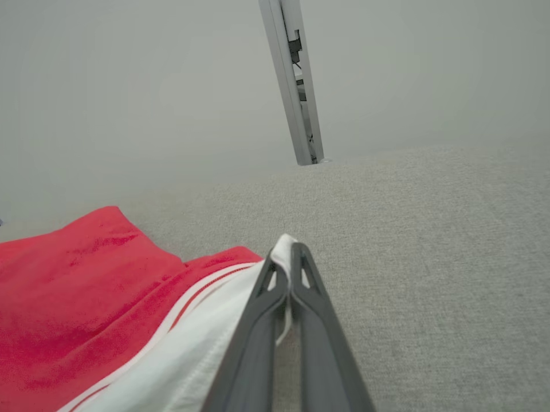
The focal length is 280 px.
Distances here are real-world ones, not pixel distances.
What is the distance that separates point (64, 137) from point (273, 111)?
52.8 cm

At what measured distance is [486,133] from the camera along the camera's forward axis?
58.6cm

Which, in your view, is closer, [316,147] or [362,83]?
[362,83]

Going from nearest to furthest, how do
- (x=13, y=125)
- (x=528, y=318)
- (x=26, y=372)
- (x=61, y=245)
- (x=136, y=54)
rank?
(x=528, y=318), (x=26, y=372), (x=61, y=245), (x=136, y=54), (x=13, y=125)

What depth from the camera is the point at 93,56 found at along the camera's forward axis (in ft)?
2.010

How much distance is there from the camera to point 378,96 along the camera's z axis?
589 mm

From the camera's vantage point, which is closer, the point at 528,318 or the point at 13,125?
the point at 528,318

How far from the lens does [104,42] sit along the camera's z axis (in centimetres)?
59.4

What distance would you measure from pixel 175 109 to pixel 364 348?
0.642m

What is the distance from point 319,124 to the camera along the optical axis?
64.1 centimetres

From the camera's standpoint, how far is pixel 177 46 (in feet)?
1.914

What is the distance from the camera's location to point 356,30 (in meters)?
0.533

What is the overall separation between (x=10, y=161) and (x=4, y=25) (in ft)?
1.154

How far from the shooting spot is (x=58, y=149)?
2.436ft

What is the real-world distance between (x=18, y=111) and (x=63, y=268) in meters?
0.710

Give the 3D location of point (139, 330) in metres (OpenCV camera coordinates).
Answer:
(-0.083, 0.076, 0.170)

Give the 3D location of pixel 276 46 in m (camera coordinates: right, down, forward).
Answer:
(0.003, -0.306, 0.566)
